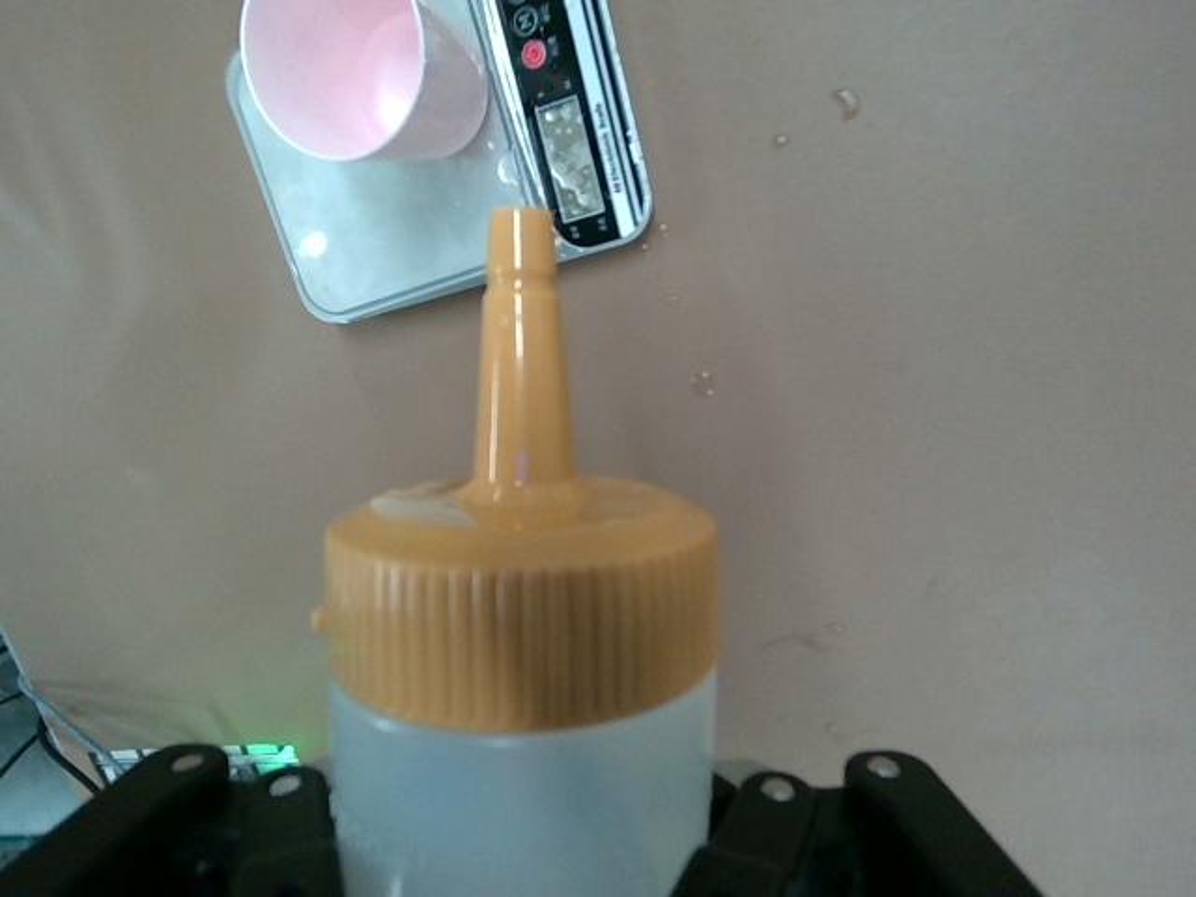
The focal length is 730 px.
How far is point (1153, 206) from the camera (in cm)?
30.6
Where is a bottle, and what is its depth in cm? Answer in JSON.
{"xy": [516, 615], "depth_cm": 7.3}
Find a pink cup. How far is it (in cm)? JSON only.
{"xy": [355, 79], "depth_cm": 32.1}
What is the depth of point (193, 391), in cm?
48.5
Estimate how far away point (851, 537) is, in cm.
38.4
